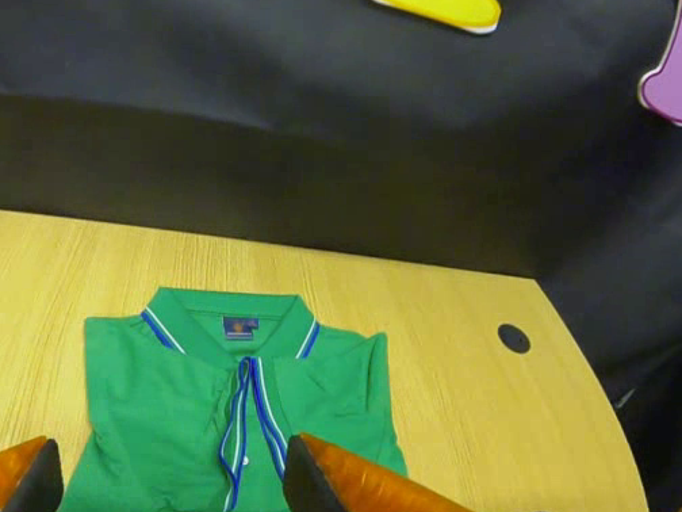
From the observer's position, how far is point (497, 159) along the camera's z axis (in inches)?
20.03

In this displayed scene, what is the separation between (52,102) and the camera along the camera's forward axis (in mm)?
321

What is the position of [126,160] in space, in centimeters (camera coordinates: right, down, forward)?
(-21.4, -11.7, 39.7)

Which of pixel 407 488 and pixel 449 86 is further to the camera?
pixel 449 86

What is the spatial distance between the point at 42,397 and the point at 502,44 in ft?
2.006

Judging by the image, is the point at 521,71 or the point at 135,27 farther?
the point at 521,71

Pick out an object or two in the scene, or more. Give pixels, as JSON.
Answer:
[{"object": "collar", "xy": [233, 318]}]

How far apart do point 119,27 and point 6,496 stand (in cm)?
39.1

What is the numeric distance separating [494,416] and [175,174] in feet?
1.511

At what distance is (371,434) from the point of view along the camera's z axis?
0.354 metres

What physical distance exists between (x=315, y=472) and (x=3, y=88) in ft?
1.423

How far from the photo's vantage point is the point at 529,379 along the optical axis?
20.13 inches

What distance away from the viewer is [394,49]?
0.390 metres

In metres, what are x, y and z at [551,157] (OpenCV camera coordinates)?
(0.294, -0.147, 0.523)

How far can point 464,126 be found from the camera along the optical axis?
1.553 feet

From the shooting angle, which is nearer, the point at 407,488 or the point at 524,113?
the point at 407,488

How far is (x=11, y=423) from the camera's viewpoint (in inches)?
9.46

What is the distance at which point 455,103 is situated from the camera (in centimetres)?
45.7
